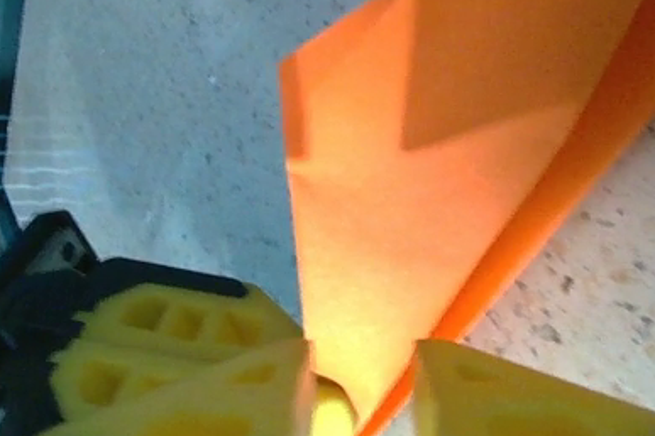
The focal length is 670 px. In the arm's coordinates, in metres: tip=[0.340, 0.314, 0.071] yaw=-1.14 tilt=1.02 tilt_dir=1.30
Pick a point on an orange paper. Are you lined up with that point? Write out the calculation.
Orange paper: at (457, 112)
Where the gripper would land if lowered straight down: (602, 322)
Gap right in the picture ≈ 0.002 m
Gap up in the picture ≈ 0.039 m
Picture right, in the arm's axes = (cos(yaw), sin(yaw)) = (cos(-1.14), sin(-1.14)) = (0.418, -0.909)
Picture up, in the arm's axes = (-sin(yaw), cos(yaw)) = (0.909, 0.418)
Move = gap right × picture right + gap up × picture up = 0.002 × (0.418, -0.909) + 0.039 × (0.909, 0.418) = (0.036, 0.014) m
New position = tip + move = (0.340, 0.314) + (0.036, 0.014) = (0.376, 0.328) m
Length of the move = √(0.036² + 0.014²) = 0.039 m
Lined up (within 0.02 m)? 0.039 ≥ 0.02, so no
